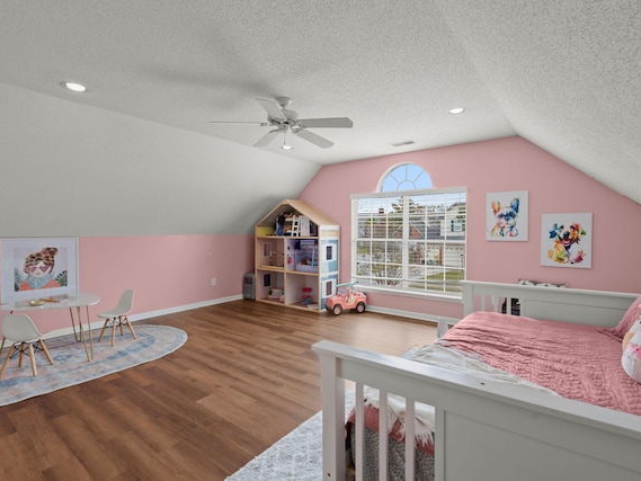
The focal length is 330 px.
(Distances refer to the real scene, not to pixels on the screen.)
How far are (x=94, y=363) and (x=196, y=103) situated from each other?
2539 millimetres

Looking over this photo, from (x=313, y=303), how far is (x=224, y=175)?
2454mm

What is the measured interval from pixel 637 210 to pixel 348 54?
10.6ft

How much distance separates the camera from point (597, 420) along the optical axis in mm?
736

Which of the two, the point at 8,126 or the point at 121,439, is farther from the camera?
the point at 8,126

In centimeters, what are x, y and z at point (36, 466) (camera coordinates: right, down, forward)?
(-151, 120, 175)

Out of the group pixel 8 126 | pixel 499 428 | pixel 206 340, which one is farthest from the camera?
pixel 206 340

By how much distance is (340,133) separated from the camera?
361 centimetres

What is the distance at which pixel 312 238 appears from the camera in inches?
197

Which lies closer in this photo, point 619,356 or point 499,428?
point 499,428

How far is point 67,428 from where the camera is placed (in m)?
2.07

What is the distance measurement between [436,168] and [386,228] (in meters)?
1.10

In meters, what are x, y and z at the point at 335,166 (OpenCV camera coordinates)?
(0.24, -1.20, 5.30)

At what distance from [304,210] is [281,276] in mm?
1385

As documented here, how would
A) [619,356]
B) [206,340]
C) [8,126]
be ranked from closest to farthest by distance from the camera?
[619,356] < [8,126] < [206,340]

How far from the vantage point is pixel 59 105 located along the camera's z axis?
273 cm

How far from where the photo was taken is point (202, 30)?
1756 millimetres

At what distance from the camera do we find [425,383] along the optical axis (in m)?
1.01

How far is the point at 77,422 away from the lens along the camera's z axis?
213cm

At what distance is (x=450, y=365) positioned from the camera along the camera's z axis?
64.5 inches

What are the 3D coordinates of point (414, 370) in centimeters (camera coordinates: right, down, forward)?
(29, 40, 102)

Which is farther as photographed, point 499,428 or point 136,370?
point 136,370

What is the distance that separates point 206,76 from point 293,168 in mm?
2844
